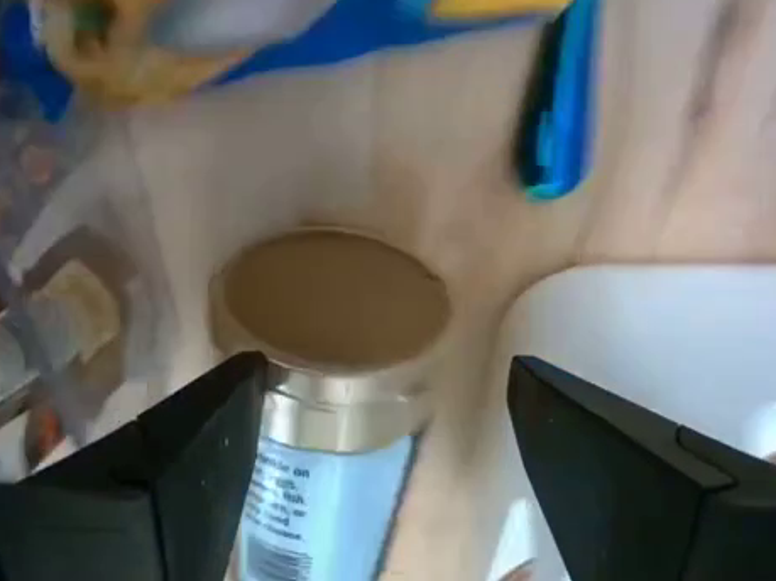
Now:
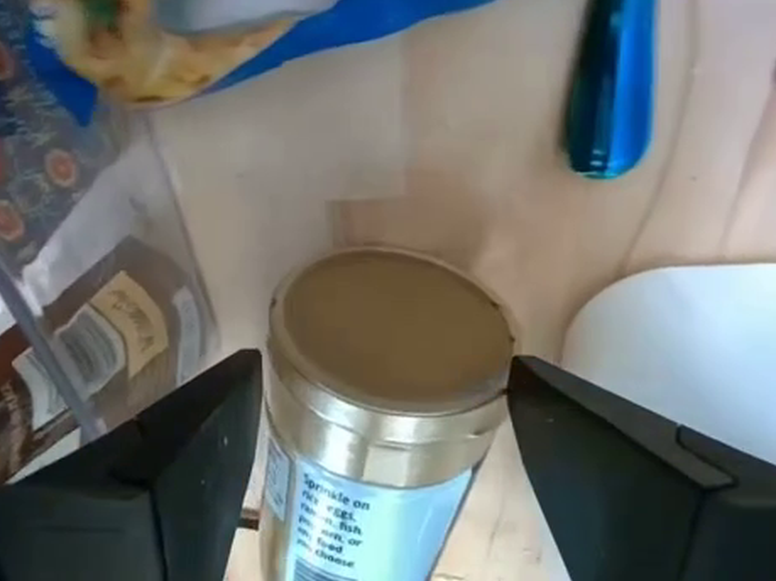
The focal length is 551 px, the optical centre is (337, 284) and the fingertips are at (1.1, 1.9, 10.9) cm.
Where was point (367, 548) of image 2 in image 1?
[311, 519]
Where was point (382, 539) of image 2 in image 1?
[326, 509]
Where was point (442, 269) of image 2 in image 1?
[387, 247]
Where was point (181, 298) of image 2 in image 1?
[136, 284]
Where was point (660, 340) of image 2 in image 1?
[591, 328]
